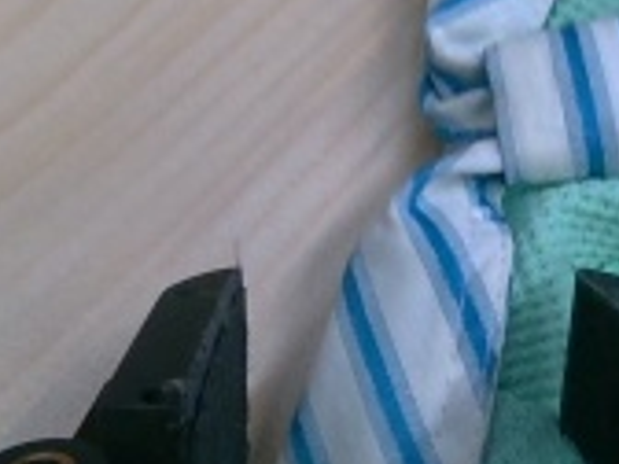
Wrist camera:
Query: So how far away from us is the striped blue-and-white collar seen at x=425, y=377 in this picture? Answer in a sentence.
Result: The striped blue-and-white collar seen at x=425, y=377 sits 90 mm from the camera.
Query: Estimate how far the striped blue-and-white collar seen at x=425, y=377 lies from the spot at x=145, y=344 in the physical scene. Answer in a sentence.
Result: distance from the spot at x=145, y=344 to the striped blue-and-white collar seen at x=425, y=377 is roughly 31 mm
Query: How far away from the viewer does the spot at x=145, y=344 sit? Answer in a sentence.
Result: The z-distance from the camera to the spot at x=145, y=344 is 83 mm.
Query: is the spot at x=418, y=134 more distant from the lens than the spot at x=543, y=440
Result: Yep.
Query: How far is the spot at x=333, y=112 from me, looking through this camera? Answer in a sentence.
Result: From where the picture was taken, the spot at x=333, y=112 is about 145 mm away.
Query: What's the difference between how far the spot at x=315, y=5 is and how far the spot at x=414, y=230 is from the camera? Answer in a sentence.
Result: The camera's distance to the spot at x=315, y=5 is greater than its distance to the spot at x=414, y=230 by 58 mm.
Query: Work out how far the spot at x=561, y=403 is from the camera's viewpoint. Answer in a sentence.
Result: The camera sees the spot at x=561, y=403 at a depth of 95 mm.
